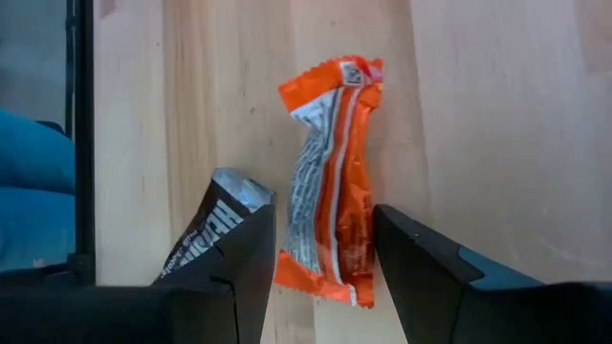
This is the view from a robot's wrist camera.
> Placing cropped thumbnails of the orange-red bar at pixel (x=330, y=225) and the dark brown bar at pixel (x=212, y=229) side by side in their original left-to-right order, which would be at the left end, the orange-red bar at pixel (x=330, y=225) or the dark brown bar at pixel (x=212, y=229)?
the dark brown bar
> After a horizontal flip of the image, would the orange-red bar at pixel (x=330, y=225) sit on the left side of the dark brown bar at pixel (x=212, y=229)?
yes
